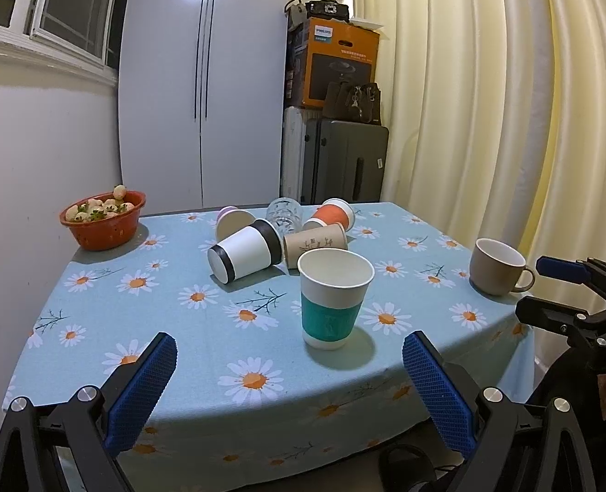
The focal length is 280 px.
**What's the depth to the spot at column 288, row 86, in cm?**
~157.2 cm

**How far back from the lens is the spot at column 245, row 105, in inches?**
~60.1 in

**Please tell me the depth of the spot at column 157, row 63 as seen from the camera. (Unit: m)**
~1.218 m

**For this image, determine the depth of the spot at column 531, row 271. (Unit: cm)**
~36.5 cm

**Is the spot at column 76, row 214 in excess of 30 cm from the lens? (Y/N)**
Y

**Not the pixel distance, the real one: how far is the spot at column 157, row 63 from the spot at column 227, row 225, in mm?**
~1456 mm

